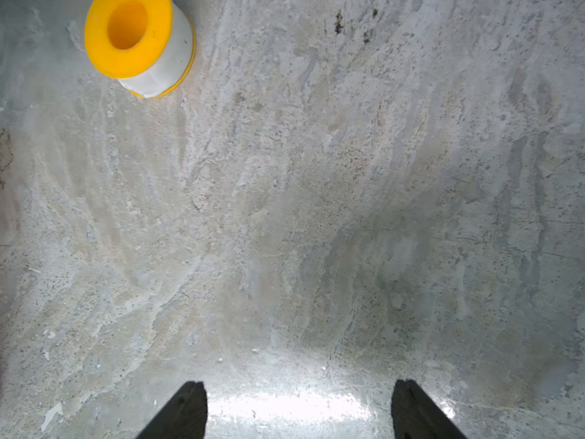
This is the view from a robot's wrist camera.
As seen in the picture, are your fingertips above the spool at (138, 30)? no
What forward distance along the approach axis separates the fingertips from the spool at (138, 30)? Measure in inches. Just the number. 5.6
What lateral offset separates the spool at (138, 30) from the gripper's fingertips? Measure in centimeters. left by 9.4
